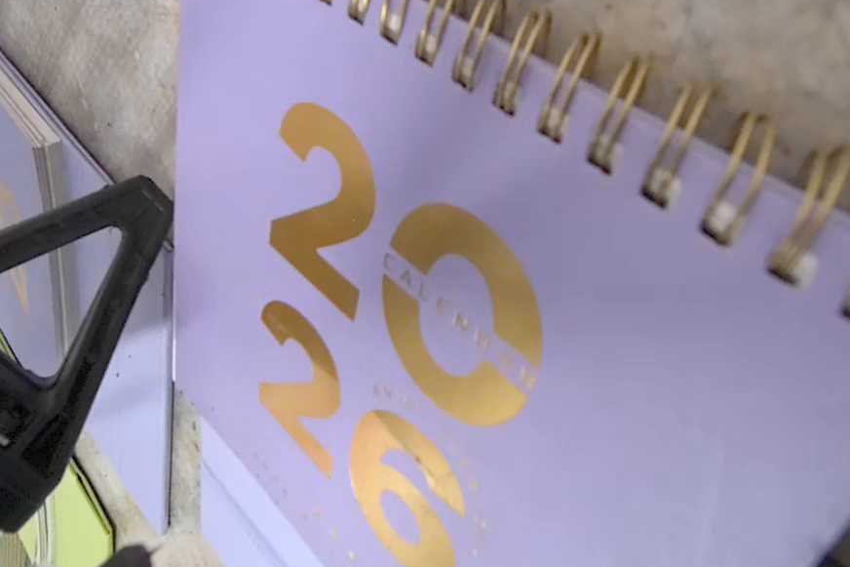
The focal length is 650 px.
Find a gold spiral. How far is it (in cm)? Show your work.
Location: (573, 63)
Opposite edges: (546, 136), (588, 32)
Span in the image = sqrt((588 - 546)^2 + (136 - 32)^2) = 112 px
Physical span: about 1.6 cm
Distance = focal length * physical span / span in the image = 650 * 1.6 / 112 = 9.3 cm
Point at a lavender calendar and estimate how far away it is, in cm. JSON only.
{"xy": [560, 413], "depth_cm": 10.2}
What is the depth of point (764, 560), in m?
0.085
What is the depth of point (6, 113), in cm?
24.9
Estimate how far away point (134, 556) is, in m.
0.088
